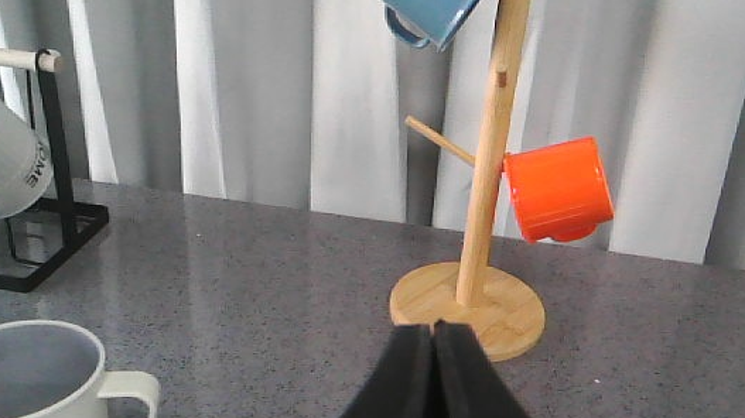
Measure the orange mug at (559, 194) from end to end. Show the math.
Real size ≈ 7.3 cm
Opposite edges: (548, 147), (571, 240)
Apparent size = √((571 - 548)² + (240 - 147)²) = 96 px
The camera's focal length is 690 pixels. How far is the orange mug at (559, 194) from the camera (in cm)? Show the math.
Depth = focal length · real size / apparent size = 690 · 7.3 / 96 = 52.5 cm
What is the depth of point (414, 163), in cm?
71.5
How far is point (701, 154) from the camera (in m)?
0.647
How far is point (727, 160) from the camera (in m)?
0.646
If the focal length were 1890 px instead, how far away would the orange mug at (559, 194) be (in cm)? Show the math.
Depth = focal length · real size / apparent size = 1890 · 7.3 / 96 = 143.7 cm
